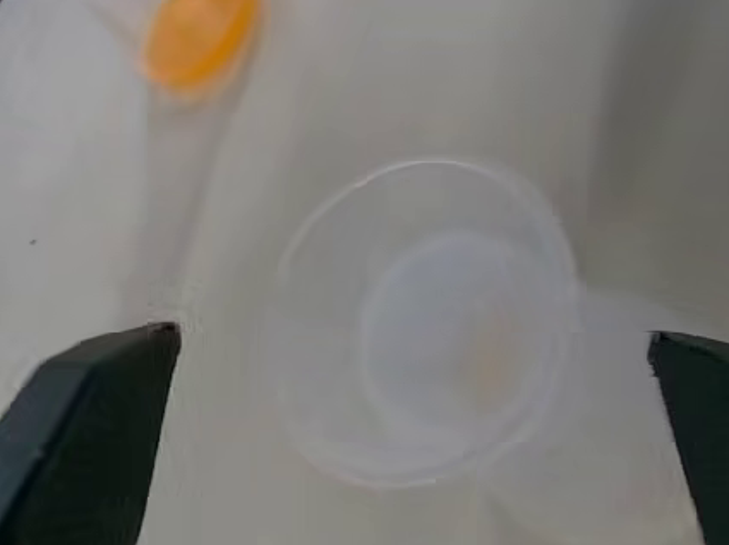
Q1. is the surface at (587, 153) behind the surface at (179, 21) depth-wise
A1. no

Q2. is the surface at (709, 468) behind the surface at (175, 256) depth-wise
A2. no

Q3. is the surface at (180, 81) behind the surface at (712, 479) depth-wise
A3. yes

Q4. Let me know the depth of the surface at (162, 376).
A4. I'd estimate 0.095 meters.

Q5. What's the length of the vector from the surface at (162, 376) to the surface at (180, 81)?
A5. That's roughly 0.391 meters.

